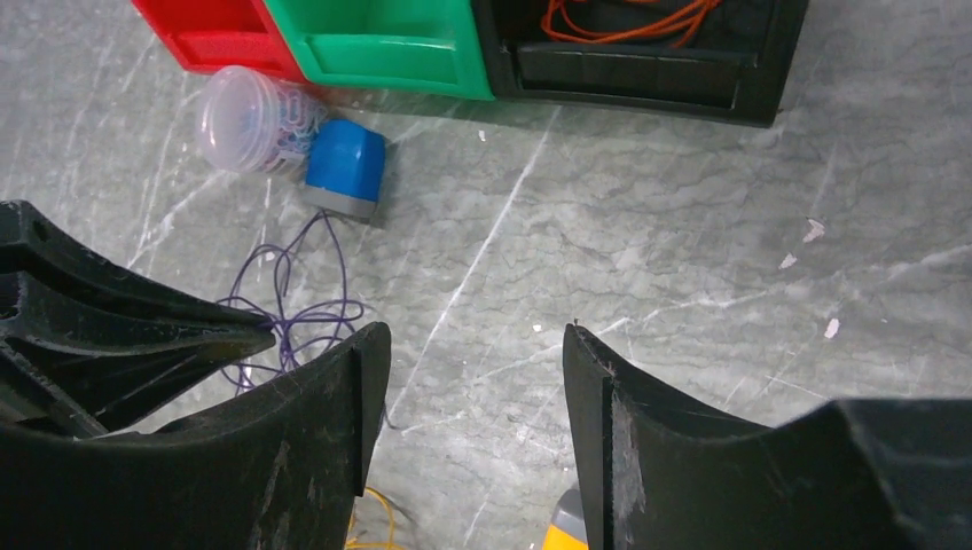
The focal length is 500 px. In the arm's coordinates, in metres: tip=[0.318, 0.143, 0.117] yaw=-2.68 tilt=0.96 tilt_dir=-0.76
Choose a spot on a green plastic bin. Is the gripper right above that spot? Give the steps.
Green plastic bin: pixel (399, 45)
Going straight down, the gripper lands at: (581, 313)
Error right in the image ≈ -0.075 m
Error up in the image ≈ 0.130 m
Image right, in the arm's axes = (cos(yaw), sin(yaw)) = (cos(-2.68), sin(-2.68)) = (-0.895, -0.445)
Image up, in the arm's axes = (-sin(yaw), cos(yaw)) = (0.445, -0.895)
Move = error right × image right + error up × image up = -0.075 × (-0.895, -0.445) + 0.130 × (0.445, -0.895) = (0.125, -0.083) m
Target = tip + move = (0.318, 0.143) + (0.125, -0.083) = (0.443, 0.060) m
Length of the move = √(0.125² + (-0.083)²) = 0.150 m
Lined up (within 0.02 m)? 0.150 ≥ 0.02, so no
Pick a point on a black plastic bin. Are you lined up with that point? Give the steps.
Black plastic bin: pixel (716, 79)
Going straight down, the gripper lands at: (581, 313)
Error right in the image ≈ 0.065 m
Error up in the image ≈ 0.092 m
Image right, in the arm's axes = (cos(yaw), sin(yaw)) = (cos(-2.68), sin(-2.68)) = (-0.895, -0.445)
Image up, in the arm's axes = (-sin(yaw), cos(yaw)) = (0.445, -0.895)
Move = error right × image right + error up × image up = 0.065 × (-0.895, -0.445) + 0.092 × (0.445, -0.895) = (-0.017, -0.111) m
Target = tip + move = (0.318, 0.143) + (-0.017, -0.111) = (0.301, 0.032) m
Length of the move = √((-0.017)² + (-0.111)²) = 0.112 m
Lined up (within 0.02 m)? 0.112 ≥ 0.02, so no
